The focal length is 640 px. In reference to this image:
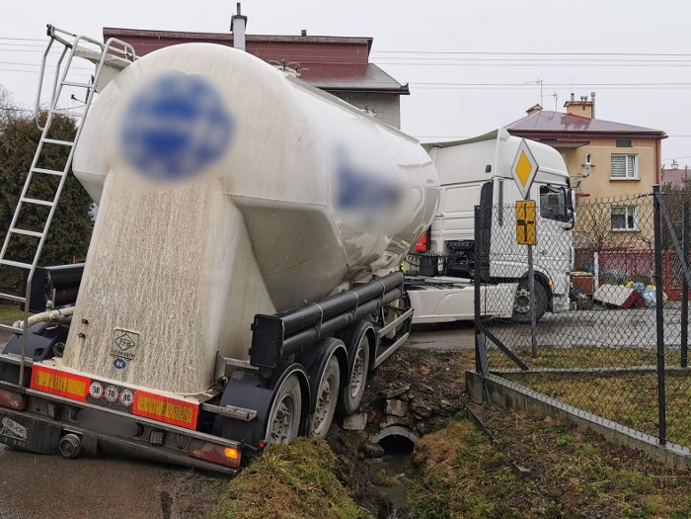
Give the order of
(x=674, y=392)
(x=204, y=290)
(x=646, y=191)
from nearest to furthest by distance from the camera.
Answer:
(x=204, y=290), (x=674, y=392), (x=646, y=191)

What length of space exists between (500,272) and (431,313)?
65.7 inches

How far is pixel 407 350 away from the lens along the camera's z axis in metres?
10.1

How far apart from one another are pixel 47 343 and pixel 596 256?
725 cm

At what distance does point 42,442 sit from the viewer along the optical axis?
464 centimetres

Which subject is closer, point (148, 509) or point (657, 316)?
point (148, 509)

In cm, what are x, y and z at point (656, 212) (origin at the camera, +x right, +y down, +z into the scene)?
(250, -38, 519)

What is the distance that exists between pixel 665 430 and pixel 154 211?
14.5 ft

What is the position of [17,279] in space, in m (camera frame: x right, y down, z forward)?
(-7.62, 0.46, 14.49)

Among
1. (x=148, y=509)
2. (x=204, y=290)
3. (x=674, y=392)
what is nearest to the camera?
(x=148, y=509)

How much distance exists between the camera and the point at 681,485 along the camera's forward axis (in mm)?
4664

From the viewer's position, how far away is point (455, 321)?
13.0 metres

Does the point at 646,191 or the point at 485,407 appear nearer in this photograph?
the point at 485,407

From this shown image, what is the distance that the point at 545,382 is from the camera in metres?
7.30

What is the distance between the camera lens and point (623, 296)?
291 inches

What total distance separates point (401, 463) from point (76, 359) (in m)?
4.06

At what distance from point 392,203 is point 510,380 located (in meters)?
2.46

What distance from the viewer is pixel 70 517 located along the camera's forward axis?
146 inches

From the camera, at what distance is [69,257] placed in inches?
584

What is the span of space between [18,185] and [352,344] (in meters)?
11.2

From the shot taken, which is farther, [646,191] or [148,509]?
[646,191]

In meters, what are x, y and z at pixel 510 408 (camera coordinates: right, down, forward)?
(1.76, 1.58, 6.83)

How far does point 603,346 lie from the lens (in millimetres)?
8900
